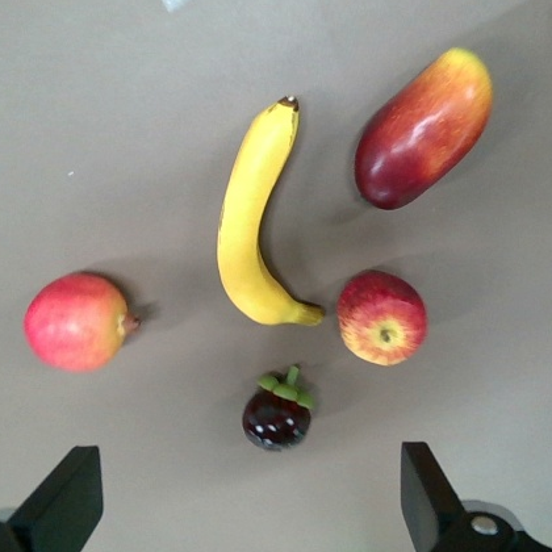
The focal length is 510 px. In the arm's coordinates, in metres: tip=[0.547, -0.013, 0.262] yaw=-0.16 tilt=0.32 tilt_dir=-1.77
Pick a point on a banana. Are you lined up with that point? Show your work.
Banana: at (253, 218)
Going straight down, the gripper lands at: (276, 206)
Gap right in the image ≈ -0.017 m
Gap up in the image ≈ 0.000 m
Image right, in the arm's axes = (cos(yaw), sin(yaw)) = (cos(-0.16), sin(-0.16)) = (0.987, -0.159)
Image up, in the arm's axes = (-sin(yaw), cos(yaw)) = (0.159, 0.987)
Move = gap right * image right + gap up * image up = -0.017 * (0.987, -0.159) + 0.000 * (0.159, 0.987) = (-0.017, 0.003) m
Goal = tip + move = (0.547, -0.013) + (-0.017, 0.003) = (0.530, -0.010) m
Distance to move = sqrt((-0.017)^2 + 0.003^2) = 0.017 m
Lined up (within 0.02 m)? 0.017 < 0.02, so yes
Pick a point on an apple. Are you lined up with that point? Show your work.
Apple: at (380, 317)
Going straight down, the gripper lands at: (276, 206)
Gap right in the image ≈ 0.078 m
Gap up in the image ≈ -0.071 m
Image right, in the arm's axes = (cos(yaw), sin(yaw)) = (cos(-0.16), sin(-0.16)) = (0.987, -0.159)
Image up, in the arm's axes = (-sin(yaw), cos(yaw)) = (0.159, 0.987)
Move = gap right * image right + gap up * image up = 0.078 * (0.987, -0.159) + (-0.071) * (0.159, 0.987) = (0.066, -0.082) m
Goal = tip + move = (0.547, -0.013) + (0.066, -0.082) = (0.613, -0.095) m
Distance to move = sqrt(0.066^2 + (-0.082)^2) = 0.105 m
Lined up (within 0.02 m)? 0.105 >= 0.02, so no
